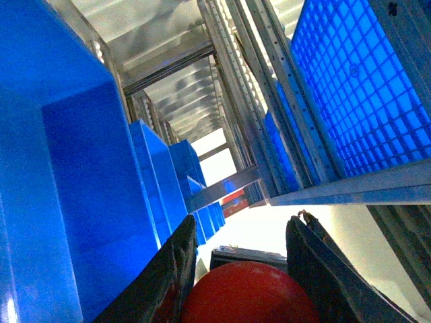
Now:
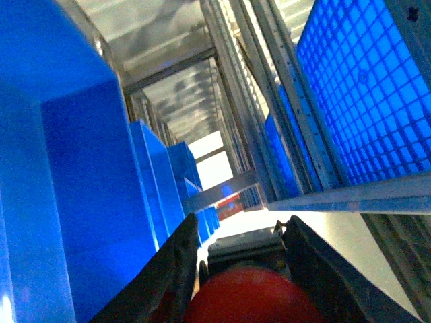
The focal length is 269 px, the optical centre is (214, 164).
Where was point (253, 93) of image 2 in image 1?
[252, 89]
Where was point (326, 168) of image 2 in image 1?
[323, 162]
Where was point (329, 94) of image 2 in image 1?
[324, 88]
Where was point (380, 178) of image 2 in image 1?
[375, 170]
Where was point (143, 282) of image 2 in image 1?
on the gripper
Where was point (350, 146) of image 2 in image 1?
[345, 139]
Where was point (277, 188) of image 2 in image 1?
[279, 183]
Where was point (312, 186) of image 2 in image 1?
[311, 179]
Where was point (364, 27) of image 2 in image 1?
[353, 21]
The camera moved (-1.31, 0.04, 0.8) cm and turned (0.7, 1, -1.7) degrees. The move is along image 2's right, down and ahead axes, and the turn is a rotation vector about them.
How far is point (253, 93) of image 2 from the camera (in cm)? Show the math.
Match in image 1: (252, 89)
Lens distortion: small
With the camera's turn undone = (252, 89) rotated by (-0.7, -1, 1.7) degrees = (249, 94)
Disparity in x = 249 − 253 = -4 px, too small to triangulate
Depth by eye ≈ 106.1 cm
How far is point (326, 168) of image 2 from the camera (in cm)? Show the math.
Match in image 1: (323, 162)
Lens distortion: small
With the camera's turn undone = (323, 162) rotated by (-0.7, -1, 1.7) degrees = (318, 168)
Disparity in x = 318 − 326 = -8 px, too small to triangulate
Depth by eye ≈ 50.4 cm
